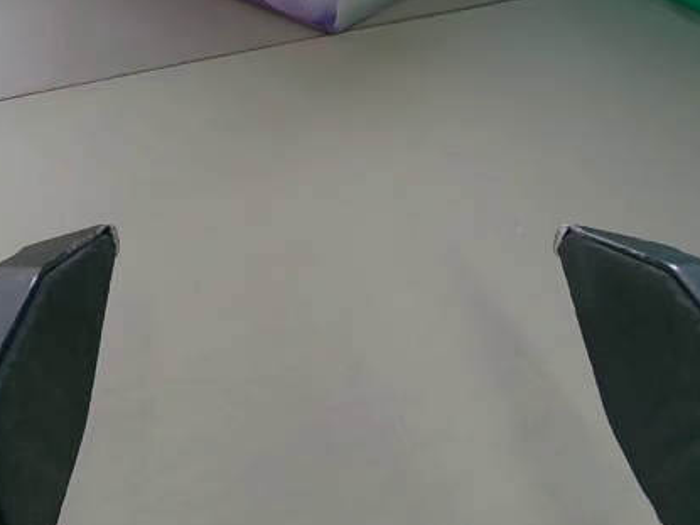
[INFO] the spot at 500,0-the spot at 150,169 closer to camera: The spot at 150,169
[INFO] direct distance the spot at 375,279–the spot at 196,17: 13.5 centimetres
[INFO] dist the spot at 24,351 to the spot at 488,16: 22.7 centimetres
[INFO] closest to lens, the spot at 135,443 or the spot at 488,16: The spot at 135,443
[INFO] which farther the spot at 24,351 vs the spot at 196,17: The spot at 196,17
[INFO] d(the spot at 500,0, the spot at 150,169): 15.9 centimetres
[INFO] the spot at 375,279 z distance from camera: 15.6 centimetres
